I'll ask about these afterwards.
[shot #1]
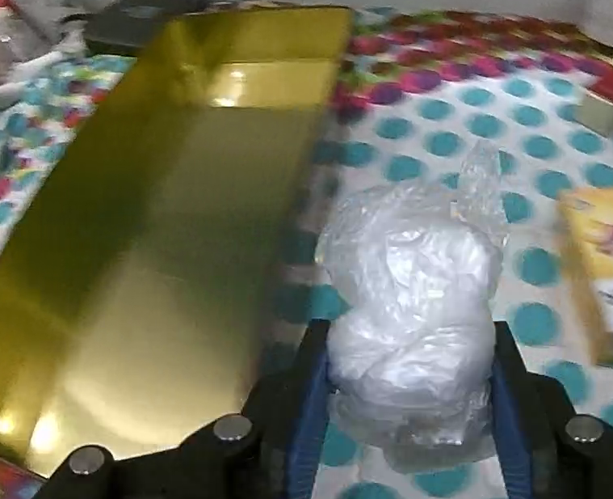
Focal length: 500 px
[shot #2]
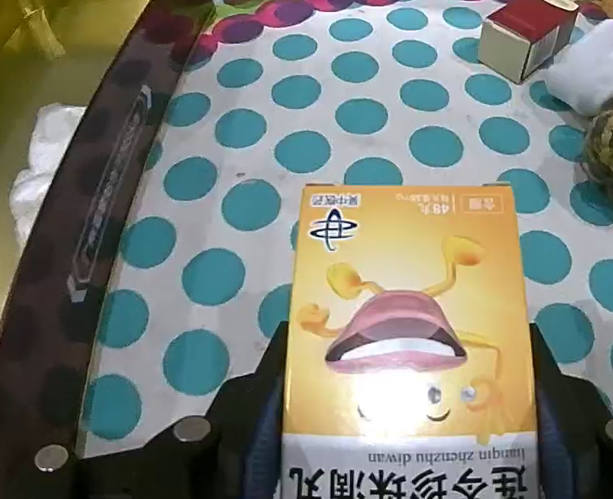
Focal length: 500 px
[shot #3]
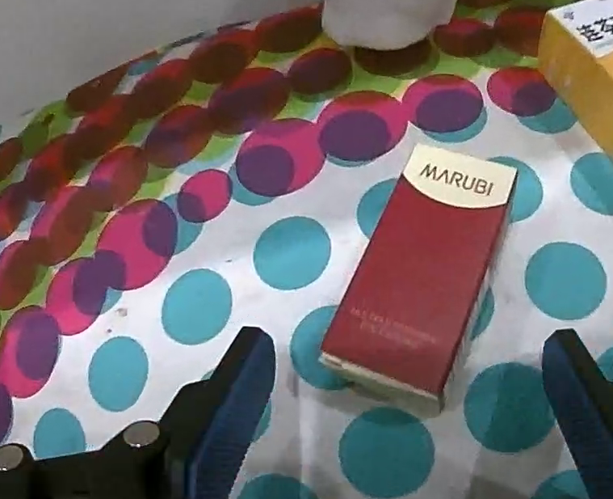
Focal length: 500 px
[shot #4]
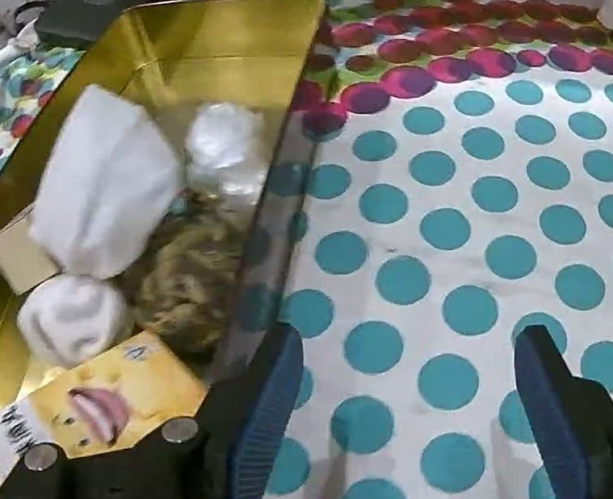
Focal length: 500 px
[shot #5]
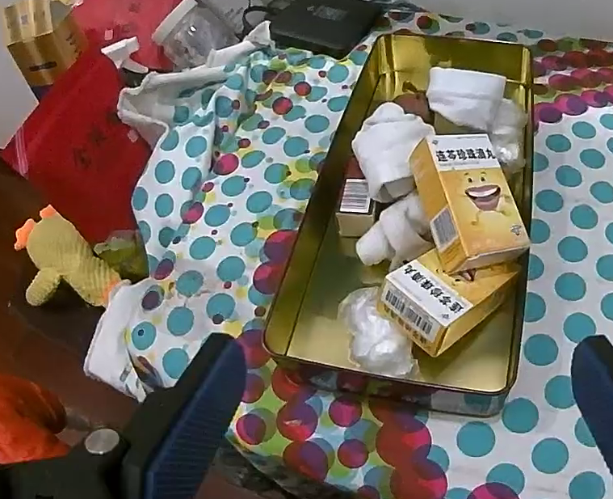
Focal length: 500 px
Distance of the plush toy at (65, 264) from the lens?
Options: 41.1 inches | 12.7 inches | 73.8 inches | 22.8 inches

22.8 inches

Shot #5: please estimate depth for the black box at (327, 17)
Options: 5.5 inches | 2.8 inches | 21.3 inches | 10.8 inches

21.3 inches

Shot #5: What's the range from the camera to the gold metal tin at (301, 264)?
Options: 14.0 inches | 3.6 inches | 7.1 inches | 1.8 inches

14.0 inches

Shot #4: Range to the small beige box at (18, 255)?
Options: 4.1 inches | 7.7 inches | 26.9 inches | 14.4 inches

7.7 inches

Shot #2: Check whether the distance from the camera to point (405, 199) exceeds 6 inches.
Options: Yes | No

No

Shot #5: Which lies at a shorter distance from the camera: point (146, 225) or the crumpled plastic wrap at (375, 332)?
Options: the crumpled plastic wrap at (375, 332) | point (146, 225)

the crumpled plastic wrap at (375, 332)

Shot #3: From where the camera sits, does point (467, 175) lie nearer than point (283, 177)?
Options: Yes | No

Yes

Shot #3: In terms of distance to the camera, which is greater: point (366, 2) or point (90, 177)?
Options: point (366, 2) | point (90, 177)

point (90, 177)

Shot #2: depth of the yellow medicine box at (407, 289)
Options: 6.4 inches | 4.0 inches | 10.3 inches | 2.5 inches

4.0 inches

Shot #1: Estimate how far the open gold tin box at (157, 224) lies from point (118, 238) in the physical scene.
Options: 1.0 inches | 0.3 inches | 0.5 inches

1.0 inches

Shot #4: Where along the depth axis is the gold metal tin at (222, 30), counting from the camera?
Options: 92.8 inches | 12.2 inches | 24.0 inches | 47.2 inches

12.2 inches

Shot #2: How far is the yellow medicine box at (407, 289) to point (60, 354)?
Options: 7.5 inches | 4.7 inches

4.7 inches

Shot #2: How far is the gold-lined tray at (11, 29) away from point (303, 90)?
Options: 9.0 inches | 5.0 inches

9.0 inches

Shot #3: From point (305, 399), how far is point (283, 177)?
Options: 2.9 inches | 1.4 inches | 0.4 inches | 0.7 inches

2.9 inches

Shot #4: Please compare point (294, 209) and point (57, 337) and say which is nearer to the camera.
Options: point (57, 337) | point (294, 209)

point (57, 337)

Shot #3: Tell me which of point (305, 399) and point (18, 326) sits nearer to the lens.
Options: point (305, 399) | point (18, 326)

point (305, 399)

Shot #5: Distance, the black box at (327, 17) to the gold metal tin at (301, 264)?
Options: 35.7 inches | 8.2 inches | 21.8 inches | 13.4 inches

13.4 inches

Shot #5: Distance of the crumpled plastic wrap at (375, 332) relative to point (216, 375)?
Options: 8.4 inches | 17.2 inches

8.4 inches

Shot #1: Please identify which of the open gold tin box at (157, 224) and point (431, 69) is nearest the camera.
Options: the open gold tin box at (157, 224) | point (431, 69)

the open gold tin box at (157, 224)

